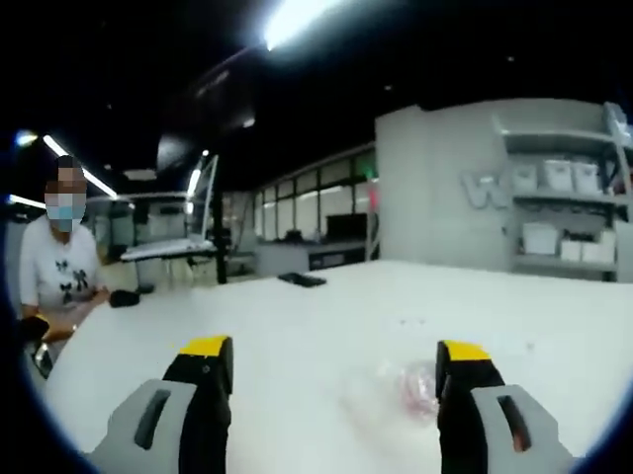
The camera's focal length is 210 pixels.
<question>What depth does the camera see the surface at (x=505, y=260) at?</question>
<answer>1.74 meters.</answer>
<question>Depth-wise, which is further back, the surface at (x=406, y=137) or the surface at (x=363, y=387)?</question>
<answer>The surface at (x=406, y=137).</answer>
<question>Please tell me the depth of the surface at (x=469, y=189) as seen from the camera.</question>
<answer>2.03 meters.</answer>
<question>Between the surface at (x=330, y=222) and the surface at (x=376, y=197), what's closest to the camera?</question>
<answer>The surface at (x=376, y=197).</answer>
